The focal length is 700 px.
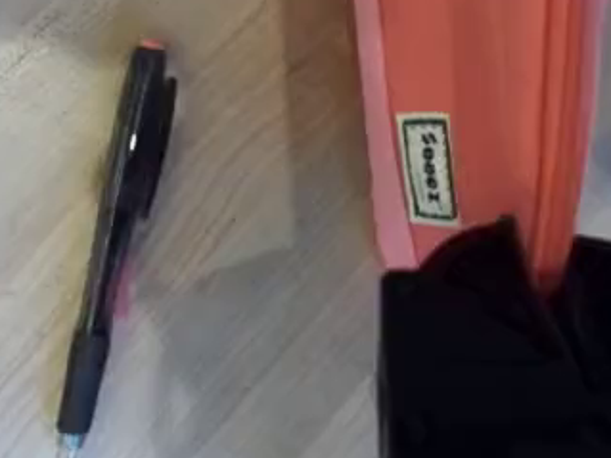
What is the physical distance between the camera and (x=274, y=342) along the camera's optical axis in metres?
0.261

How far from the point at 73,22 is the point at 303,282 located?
11.7 centimetres

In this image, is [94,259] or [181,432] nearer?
[94,259]

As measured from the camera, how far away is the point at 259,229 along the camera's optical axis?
0.252m

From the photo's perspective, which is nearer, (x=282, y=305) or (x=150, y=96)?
(x=150, y=96)

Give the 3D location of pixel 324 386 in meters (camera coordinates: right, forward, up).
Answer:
(0.008, 0.269, -0.060)

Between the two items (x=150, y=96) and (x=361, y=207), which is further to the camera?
(x=361, y=207)

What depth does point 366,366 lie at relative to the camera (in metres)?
0.273

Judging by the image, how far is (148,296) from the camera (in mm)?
246

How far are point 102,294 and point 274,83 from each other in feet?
0.298

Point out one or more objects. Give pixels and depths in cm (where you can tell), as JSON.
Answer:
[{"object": "bag", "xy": [479, 43]}, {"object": "black pen", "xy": [115, 251], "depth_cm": 23.2}]

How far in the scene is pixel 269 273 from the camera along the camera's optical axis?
25.6cm

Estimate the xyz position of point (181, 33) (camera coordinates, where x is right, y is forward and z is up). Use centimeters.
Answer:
(-4.1, 23.4, 6.5)

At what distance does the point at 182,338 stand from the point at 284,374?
1.60 inches

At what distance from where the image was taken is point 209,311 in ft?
0.829

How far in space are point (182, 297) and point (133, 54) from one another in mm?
84

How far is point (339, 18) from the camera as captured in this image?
0.247 metres

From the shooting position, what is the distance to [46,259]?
9.26 inches
